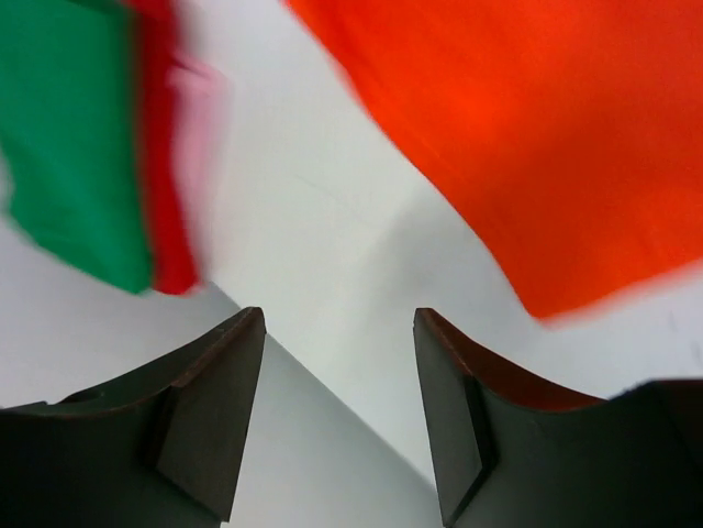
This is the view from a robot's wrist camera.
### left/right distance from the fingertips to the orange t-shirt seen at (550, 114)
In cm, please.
right by 9.4 cm

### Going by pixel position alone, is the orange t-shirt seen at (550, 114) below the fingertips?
no

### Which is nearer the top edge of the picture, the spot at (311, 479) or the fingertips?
the fingertips

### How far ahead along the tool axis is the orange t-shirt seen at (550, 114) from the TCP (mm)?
93 mm

